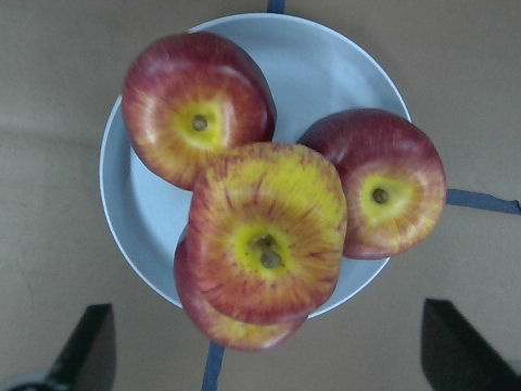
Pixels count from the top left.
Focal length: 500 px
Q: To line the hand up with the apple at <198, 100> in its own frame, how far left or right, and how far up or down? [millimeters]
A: left by 25, then up by 63
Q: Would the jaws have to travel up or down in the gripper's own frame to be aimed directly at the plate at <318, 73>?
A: up
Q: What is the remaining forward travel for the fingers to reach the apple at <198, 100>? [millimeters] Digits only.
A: 73
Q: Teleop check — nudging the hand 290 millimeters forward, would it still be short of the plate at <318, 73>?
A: no
